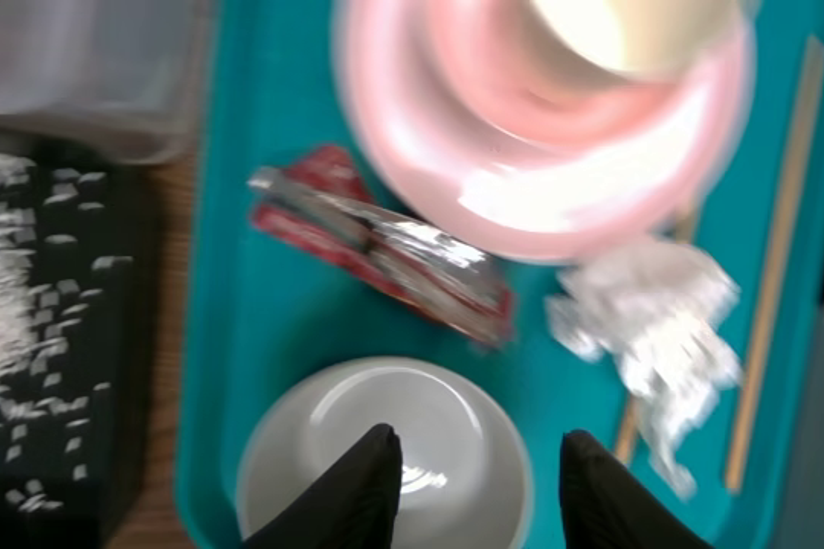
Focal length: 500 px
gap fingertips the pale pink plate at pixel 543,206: 16.1 centimetres.
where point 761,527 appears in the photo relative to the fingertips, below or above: Below.
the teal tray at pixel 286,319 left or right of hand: Left.
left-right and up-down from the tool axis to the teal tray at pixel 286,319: 9.4 centimetres to the left, 5.2 centimetres down.
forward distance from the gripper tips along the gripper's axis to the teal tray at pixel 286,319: 13.5 centimetres.
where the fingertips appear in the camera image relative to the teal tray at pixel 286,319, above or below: Below.
